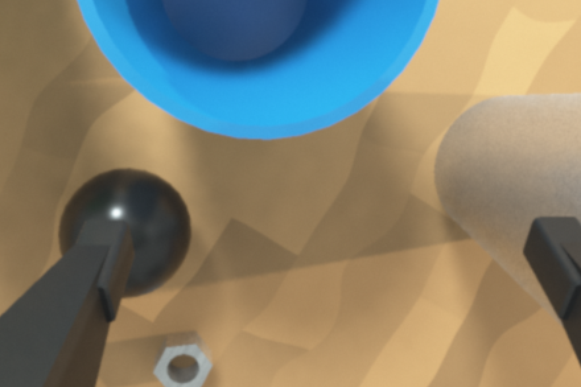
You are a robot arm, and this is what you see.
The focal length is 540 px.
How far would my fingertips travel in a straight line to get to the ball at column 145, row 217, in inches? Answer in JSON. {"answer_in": 3.1}
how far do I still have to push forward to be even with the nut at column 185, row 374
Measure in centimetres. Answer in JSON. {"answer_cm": 5.4}
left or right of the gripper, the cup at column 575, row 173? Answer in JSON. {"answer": "right"}
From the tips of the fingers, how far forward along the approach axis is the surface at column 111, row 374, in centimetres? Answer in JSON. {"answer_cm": 5.4}
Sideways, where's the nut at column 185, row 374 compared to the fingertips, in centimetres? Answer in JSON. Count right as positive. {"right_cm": -4.3}
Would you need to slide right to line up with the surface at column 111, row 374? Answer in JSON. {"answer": false}
